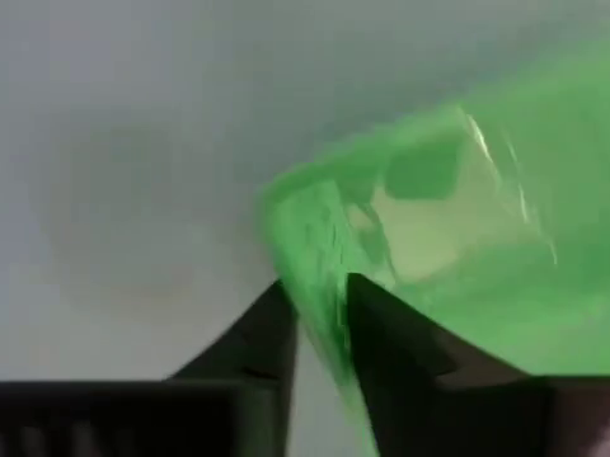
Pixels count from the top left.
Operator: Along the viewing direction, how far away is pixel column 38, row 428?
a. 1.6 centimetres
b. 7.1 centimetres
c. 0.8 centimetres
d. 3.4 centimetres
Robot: d
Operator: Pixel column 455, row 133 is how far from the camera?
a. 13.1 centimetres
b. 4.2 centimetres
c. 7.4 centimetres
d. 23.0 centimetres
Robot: a
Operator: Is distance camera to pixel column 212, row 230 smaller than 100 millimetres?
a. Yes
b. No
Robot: b
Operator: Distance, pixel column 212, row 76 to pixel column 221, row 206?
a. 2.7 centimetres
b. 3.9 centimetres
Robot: b
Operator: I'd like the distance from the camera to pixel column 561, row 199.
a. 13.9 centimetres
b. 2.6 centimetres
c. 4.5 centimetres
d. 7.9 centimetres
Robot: a
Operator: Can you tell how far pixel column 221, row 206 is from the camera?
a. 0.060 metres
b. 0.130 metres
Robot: b
